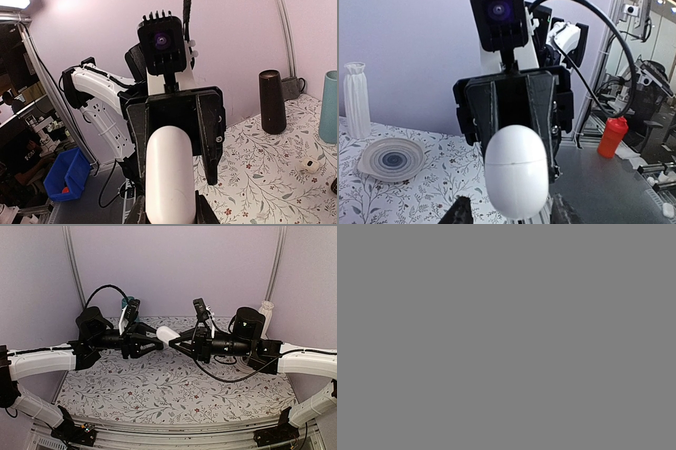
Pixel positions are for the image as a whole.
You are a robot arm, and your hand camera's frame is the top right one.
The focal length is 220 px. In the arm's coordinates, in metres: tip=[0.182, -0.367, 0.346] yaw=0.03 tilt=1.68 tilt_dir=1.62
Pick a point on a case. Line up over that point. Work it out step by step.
Case: pixel (517, 172)
Where the gripper would land: (511, 204)
Offset right in the image ≈ -0.005 m, after correcting for the viewing angle (in raw pixels, the point is right of the landing spot)
Offset up in the image ≈ -0.015 m, after correcting for the viewing angle (in raw pixels, the point is above the landing spot)
Image right, in the arm's axes = (cos(yaw), sin(yaw)) = (cos(0.03), sin(0.03)) = (1.000, 0.030)
Image up, in the arm's axes = (-sin(yaw), cos(yaw)) = (-0.030, 1.000)
Move = offset right × image right + offset up × image up = -0.005 × (1.000, 0.030) + (-0.015) × (-0.030, 1.000) = (-0.005, -0.015) m
New position = tip + move = (0.182, -0.367) + (-0.005, -0.015) = (0.177, -0.382) m
Length of the move = √((-0.005)² + (-0.015)²) = 0.016 m
Lined up before the move (within 0.02 m)? 0.016 < 0.02, so yes
